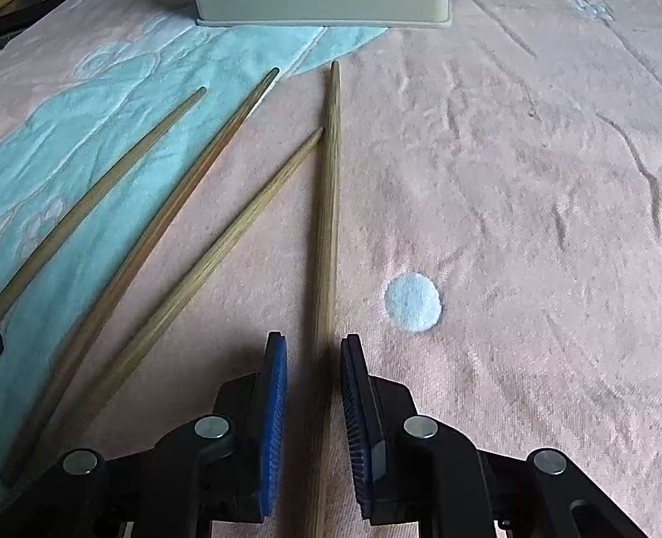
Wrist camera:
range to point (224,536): 4 in
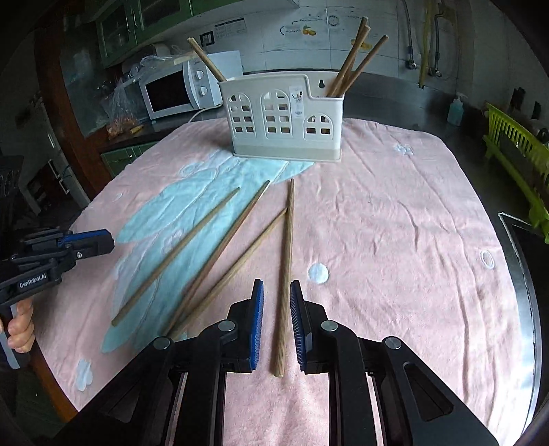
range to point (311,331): 3 in
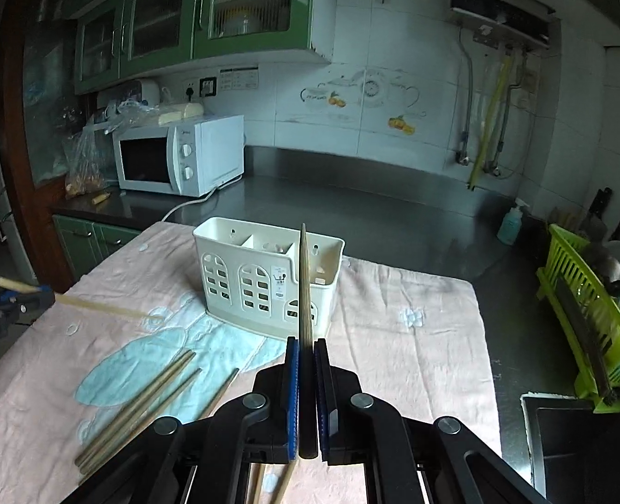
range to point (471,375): 14 in
